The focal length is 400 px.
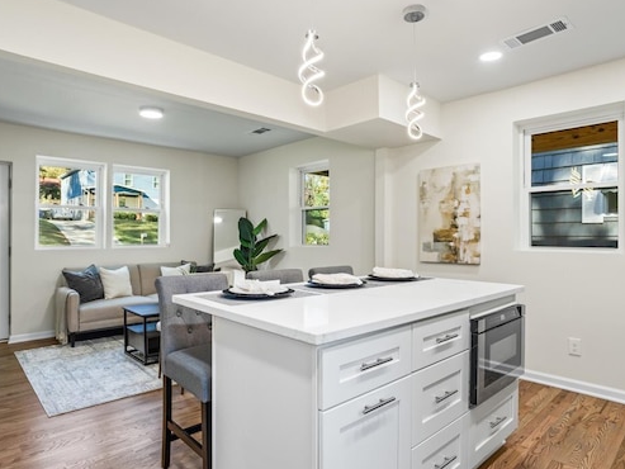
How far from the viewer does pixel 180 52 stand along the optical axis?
281cm

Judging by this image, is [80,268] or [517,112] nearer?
[517,112]

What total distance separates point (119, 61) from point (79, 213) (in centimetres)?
345

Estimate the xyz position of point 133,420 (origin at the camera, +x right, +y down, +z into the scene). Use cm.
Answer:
(-121, 126, 273)

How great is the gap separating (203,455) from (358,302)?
97 centimetres

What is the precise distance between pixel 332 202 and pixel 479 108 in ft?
6.53

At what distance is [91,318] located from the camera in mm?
4602

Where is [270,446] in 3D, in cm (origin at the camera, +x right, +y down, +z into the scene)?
(-15, 76, 143)

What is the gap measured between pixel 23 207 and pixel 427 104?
474cm

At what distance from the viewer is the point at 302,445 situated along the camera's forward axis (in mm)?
1309

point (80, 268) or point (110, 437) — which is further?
point (80, 268)

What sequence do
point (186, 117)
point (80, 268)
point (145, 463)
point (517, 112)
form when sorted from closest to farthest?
point (145, 463) < point (517, 112) < point (186, 117) < point (80, 268)

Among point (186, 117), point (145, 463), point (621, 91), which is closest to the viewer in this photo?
point (145, 463)

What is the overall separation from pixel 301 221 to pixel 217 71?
288 cm

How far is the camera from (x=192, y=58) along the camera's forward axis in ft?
9.42

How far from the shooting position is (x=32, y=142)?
4850 millimetres

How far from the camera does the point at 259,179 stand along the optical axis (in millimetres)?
6191

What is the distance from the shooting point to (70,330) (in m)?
4.47

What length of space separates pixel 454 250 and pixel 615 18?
6.88 ft

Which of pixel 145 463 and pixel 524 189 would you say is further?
pixel 524 189

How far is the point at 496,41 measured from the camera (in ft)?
8.95

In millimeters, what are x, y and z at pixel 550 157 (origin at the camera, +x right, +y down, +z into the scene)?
(2089, -672, 3468)

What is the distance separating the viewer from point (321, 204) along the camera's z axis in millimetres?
5330
